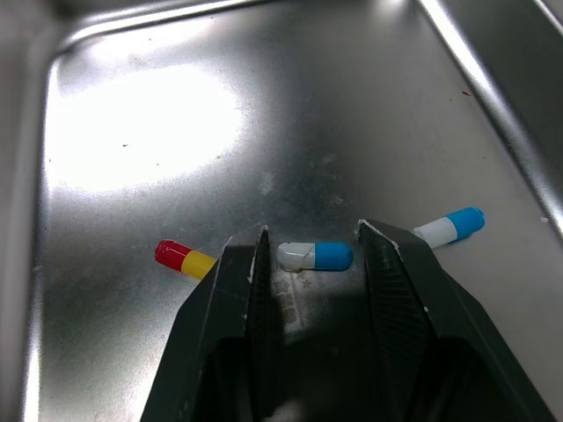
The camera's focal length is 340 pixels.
As the camera sees it, on which side, left or right, is the blue-white capsule at column 321, row 255 free to be touched without a sideways swipe also catching the red-yellow capsule at column 174, row 255?
Right.
Mirror the photo across its vertical centre line. From the blue-white capsule at column 321, row 255, which way is the red-yellow capsule at column 174, row 255 now, right or left?
Right.
